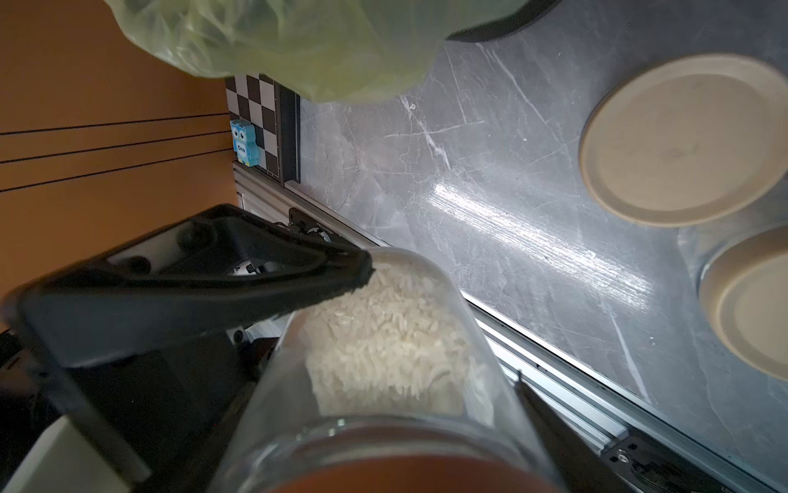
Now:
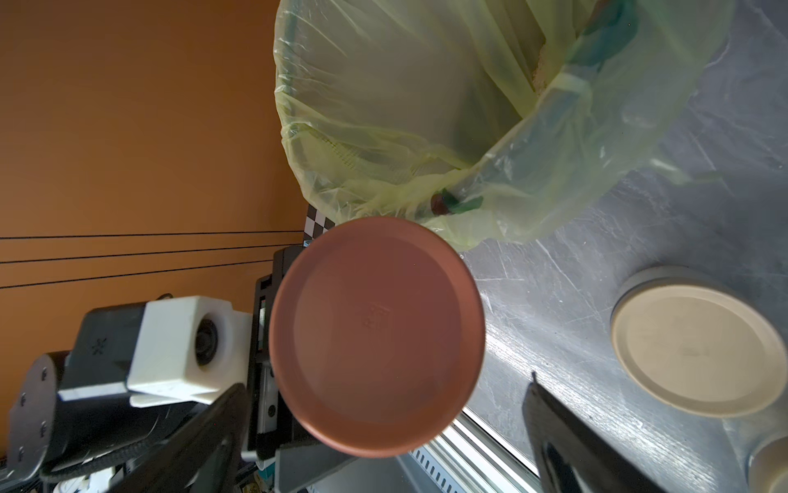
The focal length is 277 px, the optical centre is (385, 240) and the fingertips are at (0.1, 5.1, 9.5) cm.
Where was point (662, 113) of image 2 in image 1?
out of view
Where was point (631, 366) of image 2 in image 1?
[600, 188]
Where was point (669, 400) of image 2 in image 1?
[636, 218]
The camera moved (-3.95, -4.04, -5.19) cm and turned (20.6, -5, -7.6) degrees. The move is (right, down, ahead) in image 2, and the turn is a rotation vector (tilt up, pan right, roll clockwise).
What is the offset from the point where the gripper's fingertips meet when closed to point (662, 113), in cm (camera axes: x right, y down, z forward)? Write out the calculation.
Same point in image 1: out of view, so can't triangulate
Estimated depth ≈ 11.1 cm
Right of the camera ≈ 11.2 cm
Down from the camera ≈ -4.8 cm
From the fingertips = (right, down, depth) − fingertips = (11.2, -4.8, 11.1) − (0.1, 5.1, 9.5) = (11.1, -9.9, 1.6) cm
Would the fingertips close on that exact spot? no
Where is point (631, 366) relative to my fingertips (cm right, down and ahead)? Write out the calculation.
Same point in image 1: (600, 188)
Lens distortion: small, but non-square pixels can throw off triangulation
Estimated depth ≈ 20.5 cm
Right of the camera ≈ 18.3 cm
Down from the camera ≈ 8.7 cm
From the fingertips = (right, down, depth) − fingertips = (18.3, 8.7, 20.5) − (0.1, 5.1, 9.5) = (18.2, 3.6, 11.0) cm
Would the fingertips close on that exact spot? no
